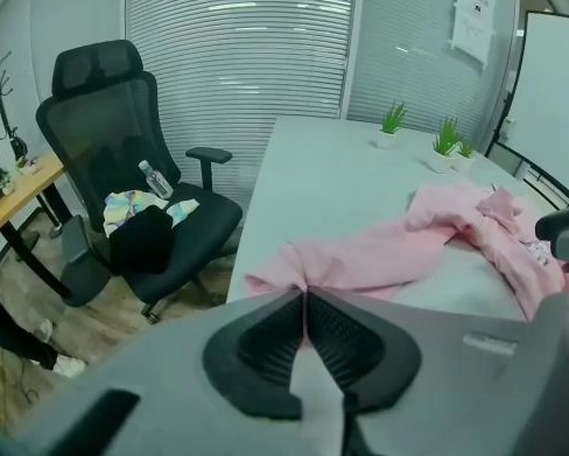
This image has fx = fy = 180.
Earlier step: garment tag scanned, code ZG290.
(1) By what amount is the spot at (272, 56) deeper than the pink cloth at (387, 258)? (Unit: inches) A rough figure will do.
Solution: 14 inches
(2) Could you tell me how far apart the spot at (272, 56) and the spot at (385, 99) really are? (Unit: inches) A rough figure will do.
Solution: 23 inches
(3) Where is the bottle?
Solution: The bottle is on the black office chair, next to the bundled fabric.
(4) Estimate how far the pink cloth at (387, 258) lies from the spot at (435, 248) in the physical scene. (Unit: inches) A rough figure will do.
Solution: 3 inches
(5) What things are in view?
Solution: A black office chair holding a bottle and some fabric, a white table with a pink garment and small potted plants, a whiteboard, window blinds and a gripper are in view.
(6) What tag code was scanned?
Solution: ZG290
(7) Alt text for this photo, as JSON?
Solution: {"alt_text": "A gripper in front of a white table with a pink garment and potted plants, beside a black office chair"}
